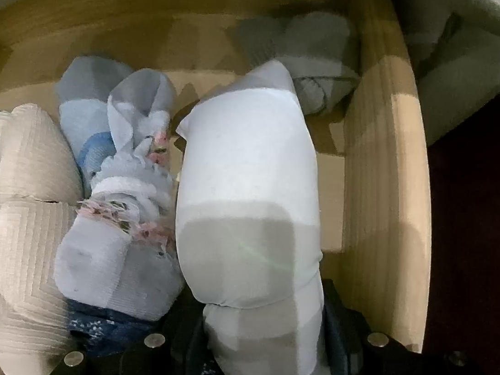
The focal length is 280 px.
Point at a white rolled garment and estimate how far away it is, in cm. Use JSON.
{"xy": [248, 197], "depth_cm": 9.7}
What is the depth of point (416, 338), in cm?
8.5
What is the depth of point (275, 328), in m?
0.095
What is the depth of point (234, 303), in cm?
9.6
